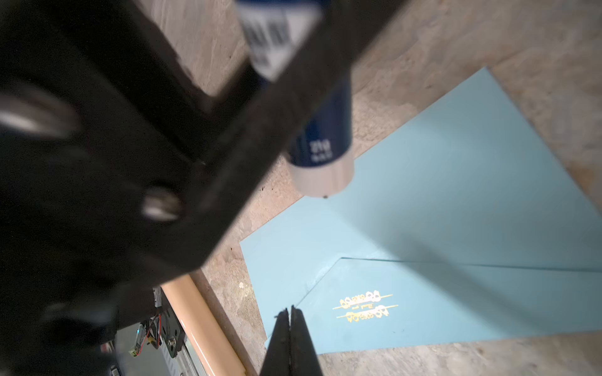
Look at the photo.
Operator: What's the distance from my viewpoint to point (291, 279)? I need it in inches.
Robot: 7.2in
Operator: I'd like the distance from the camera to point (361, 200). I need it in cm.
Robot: 14.2cm
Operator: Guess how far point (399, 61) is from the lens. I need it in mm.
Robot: 124mm
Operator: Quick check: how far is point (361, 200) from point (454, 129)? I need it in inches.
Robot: 2.4in
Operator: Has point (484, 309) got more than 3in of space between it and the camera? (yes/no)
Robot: Yes
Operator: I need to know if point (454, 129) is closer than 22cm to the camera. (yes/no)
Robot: Yes
